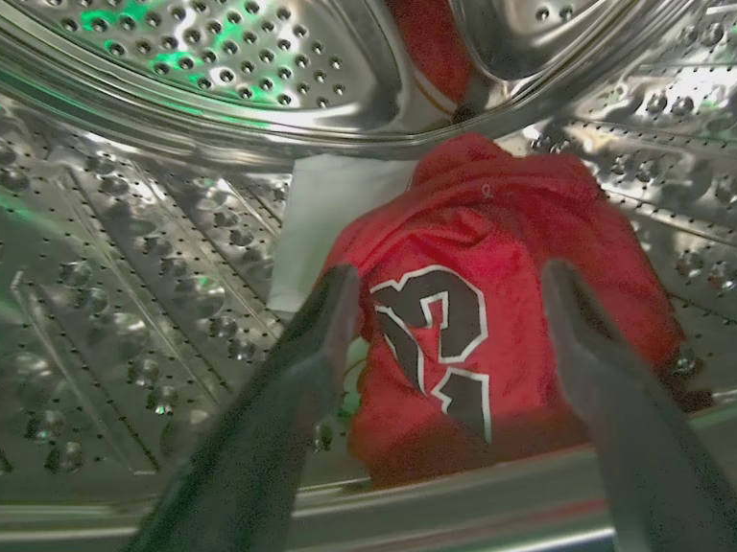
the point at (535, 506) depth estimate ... 0.138 m
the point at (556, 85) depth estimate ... 0.325 m
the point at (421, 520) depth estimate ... 0.150 m
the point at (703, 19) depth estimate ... 0.260 m
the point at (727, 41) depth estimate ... 0.248 m
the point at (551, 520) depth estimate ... 0.134 m
